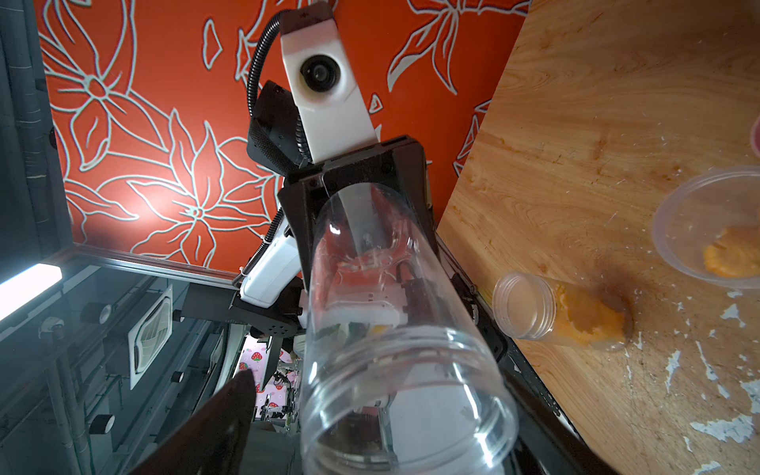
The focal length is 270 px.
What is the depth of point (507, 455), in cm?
7.8
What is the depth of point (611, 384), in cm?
28.8
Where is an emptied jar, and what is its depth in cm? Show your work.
Pixel: (544, 309)
Edges: (493, 301), (625, 321)
Apparent span = sqrt((625 - 493)^2 + (321 - 301)^2) = 134 px
Physical span ≈ 13.6 cm
Depth = focal length * physical span / apparent span = 270 * 13.6 / 134 = 27.4 cm
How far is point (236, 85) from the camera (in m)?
0.586
